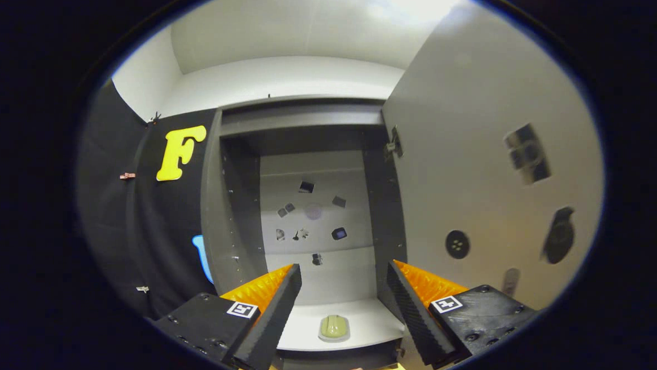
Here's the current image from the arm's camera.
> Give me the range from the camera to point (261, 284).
4.0 inches.
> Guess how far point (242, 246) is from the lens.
14.9 inches.
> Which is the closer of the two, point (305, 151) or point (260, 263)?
Point (260, 263).
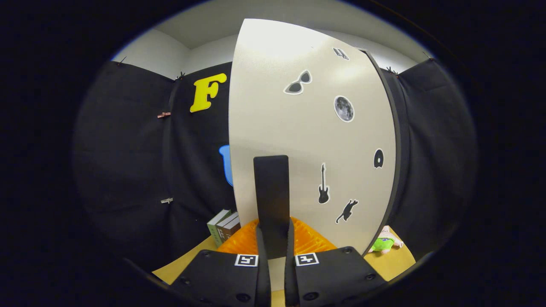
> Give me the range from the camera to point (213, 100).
28.7 inches.
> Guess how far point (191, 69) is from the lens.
26.9 inches.
